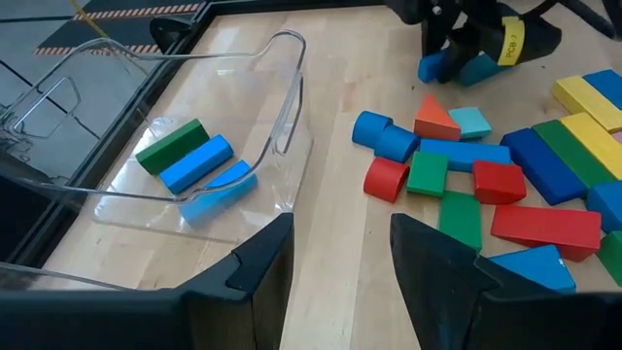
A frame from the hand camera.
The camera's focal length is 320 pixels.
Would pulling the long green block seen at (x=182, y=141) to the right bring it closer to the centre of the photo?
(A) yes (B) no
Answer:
(A) yes
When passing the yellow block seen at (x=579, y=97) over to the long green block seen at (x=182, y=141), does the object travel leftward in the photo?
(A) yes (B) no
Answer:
(A) yes
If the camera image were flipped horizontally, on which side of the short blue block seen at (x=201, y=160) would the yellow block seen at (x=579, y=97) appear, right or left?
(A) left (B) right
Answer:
(A) left
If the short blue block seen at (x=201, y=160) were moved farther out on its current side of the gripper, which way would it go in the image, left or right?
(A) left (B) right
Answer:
(A) left
